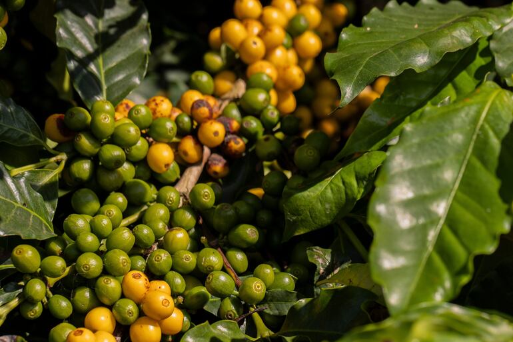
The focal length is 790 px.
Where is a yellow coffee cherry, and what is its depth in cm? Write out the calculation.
Location: (157, 305)
Opposite edges: (142, 301), (174, 309)
Span in pixels = √((174 - 142)² + (309 - 301)²) = 33 px
Physical span ≈ 1.4 cm
Depth = focal length × physical span / span in pixels = 790 × 1.4 / 33 = 33.5 cm
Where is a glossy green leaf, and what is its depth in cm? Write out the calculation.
Location: (419, 95)
Opposite edges: (336, 157), (488, 49)
Span in pixels = √((488 - 336)² + (157 - 49)²) = 186 px
Physical span ≈ 9.0 cm
Depth = focal length × physical span / span in pixels = 790 × 9.0 / 186 = 38.2 cm
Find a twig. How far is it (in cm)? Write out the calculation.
Location: (191, 176)
Opposite edges: (180, 205), (208, 148)
Span in pixels = √((208 - 180)² + (205 - 148)²) = 64 px
Physical span ≈ 3.3 cm
Depth = focal length × physical span / span in pixels = 790 × 3.3 / 64 = 40.7 cm
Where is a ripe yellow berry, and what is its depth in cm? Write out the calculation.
Location: (160, 157)
Opposite edges: (157, 173), (162, 143)
Span in pixels = √((162 - 157)² + (173 - 143)²) = 30 px
Physical span ≈ 1.5 cm
Depth = focal length × physical span / span in pixels = 790 × 1.5 / 30 = 39.5 cm
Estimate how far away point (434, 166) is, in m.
0.308
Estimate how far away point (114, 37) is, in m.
0.432
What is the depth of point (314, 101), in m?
0.495
